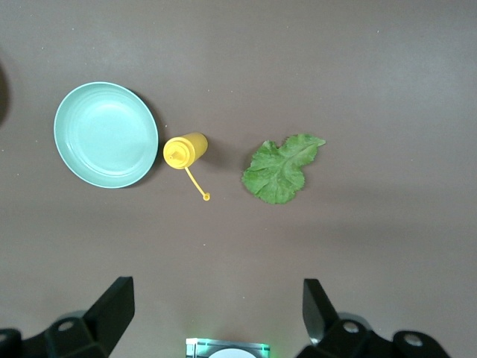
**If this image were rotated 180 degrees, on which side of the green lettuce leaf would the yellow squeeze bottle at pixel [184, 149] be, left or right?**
right

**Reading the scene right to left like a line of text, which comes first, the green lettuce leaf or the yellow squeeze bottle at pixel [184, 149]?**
the green lettuce leaf

